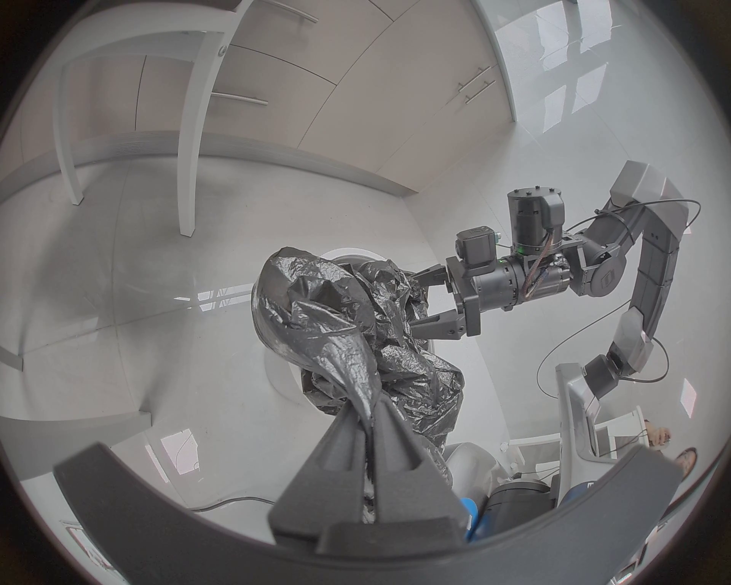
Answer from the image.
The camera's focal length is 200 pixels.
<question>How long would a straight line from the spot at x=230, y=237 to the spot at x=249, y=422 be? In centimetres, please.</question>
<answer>39.0</answer>
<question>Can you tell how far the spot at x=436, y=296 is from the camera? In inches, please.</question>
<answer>36.4</answer>
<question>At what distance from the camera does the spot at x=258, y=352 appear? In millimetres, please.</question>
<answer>346</answer>
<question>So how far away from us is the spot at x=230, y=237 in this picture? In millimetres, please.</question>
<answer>390</answer>
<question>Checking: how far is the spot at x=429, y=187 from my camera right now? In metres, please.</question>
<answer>1.021</answer>
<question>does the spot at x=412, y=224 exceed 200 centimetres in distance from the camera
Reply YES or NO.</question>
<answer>NO</answer>
